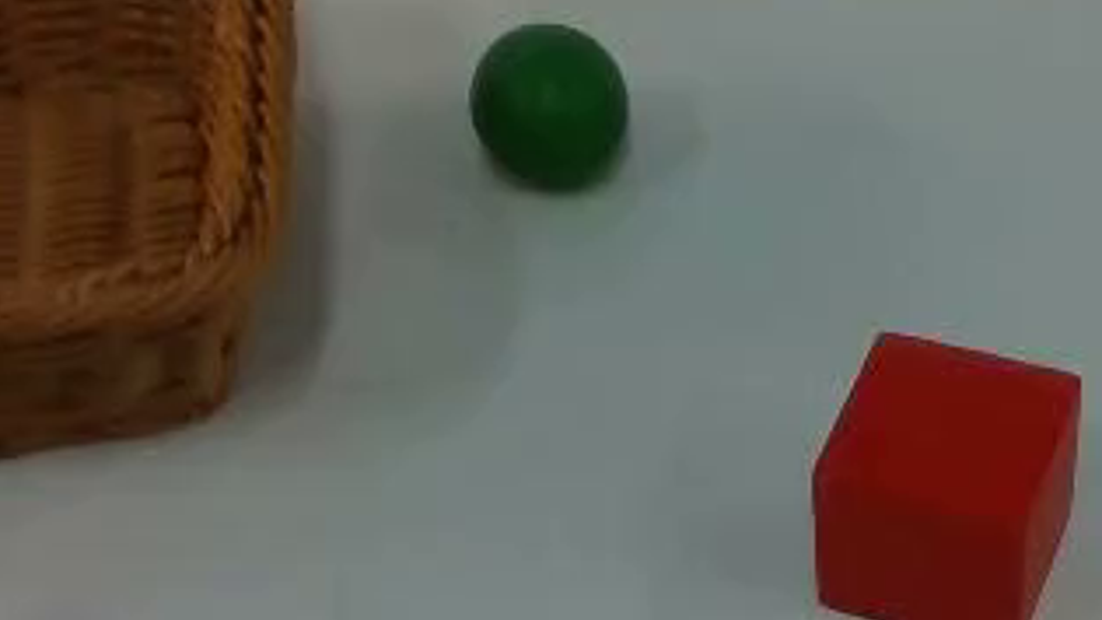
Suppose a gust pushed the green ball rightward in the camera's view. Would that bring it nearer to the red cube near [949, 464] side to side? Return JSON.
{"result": "yes"}
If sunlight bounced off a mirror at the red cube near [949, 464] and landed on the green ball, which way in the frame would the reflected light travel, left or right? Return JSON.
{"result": "left"}
